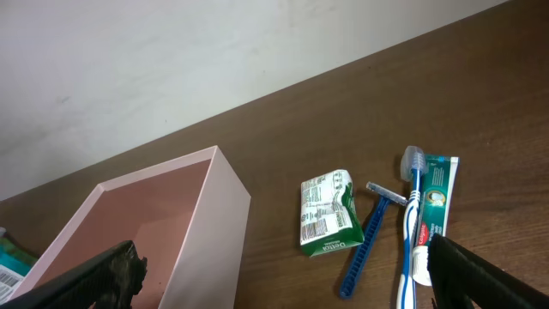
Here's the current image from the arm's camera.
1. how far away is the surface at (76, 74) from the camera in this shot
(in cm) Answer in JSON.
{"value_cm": 60.1}
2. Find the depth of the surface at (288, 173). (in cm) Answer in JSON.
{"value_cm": 38.4}
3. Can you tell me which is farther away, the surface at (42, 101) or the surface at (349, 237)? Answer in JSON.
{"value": "surface at (42, 101)"}
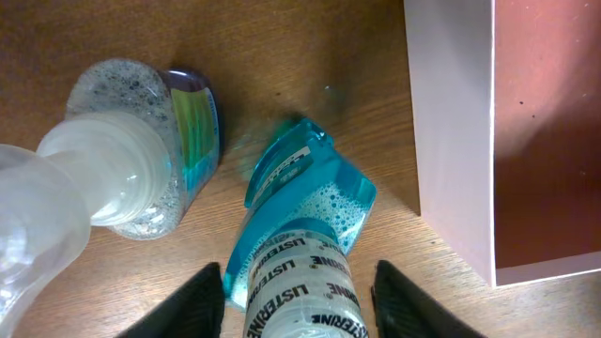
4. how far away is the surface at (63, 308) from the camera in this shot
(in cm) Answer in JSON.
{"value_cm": 26.5}
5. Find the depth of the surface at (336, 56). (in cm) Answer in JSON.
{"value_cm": 22.0}
